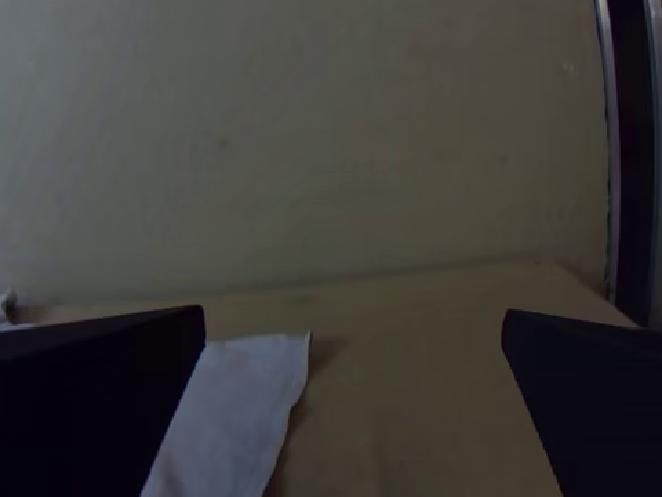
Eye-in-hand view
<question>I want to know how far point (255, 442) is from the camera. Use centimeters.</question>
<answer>29.5 centimeters.</answer>
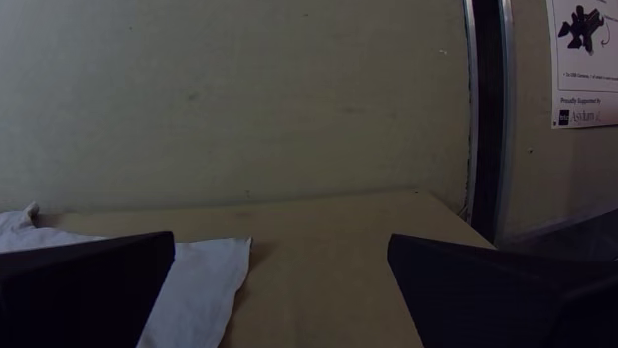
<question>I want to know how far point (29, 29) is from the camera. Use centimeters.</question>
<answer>45.2 centimeters.</answer>
